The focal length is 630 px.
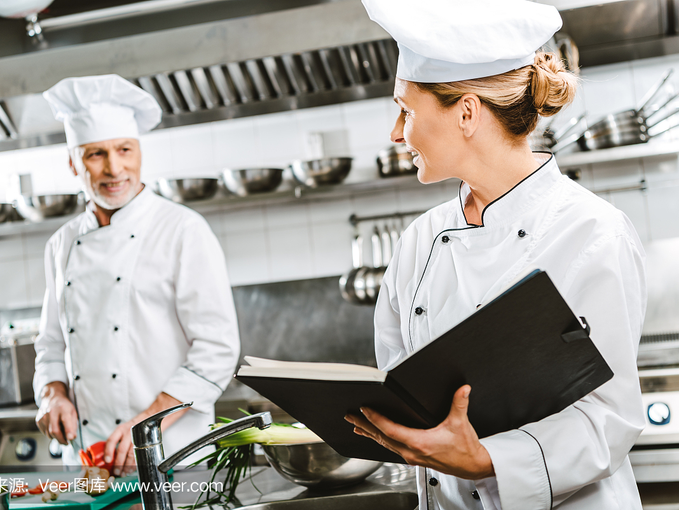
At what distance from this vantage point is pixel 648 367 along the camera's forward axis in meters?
2.37

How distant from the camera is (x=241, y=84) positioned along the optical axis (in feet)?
9.62

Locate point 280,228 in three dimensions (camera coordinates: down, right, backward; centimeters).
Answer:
(-15, -32, -344)

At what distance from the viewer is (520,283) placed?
690 mm

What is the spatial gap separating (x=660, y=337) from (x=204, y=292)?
2.22m

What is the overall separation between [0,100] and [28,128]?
575mm

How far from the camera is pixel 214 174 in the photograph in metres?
3.48

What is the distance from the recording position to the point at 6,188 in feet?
12.3

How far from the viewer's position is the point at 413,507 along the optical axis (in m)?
1.22

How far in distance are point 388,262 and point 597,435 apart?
236 centimetres

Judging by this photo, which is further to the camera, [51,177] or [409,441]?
[51,177]

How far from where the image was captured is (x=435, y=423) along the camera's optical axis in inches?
33.5

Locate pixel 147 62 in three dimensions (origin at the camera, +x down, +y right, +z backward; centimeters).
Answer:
(-76, -76, -249)

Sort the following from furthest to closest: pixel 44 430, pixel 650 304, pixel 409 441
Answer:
pixel 650 304, pixel 44 430, pixel 409 441

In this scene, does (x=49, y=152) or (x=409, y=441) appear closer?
(x=409, y=441)

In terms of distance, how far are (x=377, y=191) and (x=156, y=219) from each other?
1.55 metres

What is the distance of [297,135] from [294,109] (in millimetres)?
305

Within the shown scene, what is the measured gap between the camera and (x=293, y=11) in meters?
2.41

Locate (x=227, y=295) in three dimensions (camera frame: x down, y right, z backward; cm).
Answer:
(12, -33, -186)

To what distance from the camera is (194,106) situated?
3.05 meters

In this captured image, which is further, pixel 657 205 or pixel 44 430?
pixel 657 205

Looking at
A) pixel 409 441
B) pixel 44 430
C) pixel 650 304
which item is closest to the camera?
pixel 409 441

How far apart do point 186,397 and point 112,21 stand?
5.64 feet
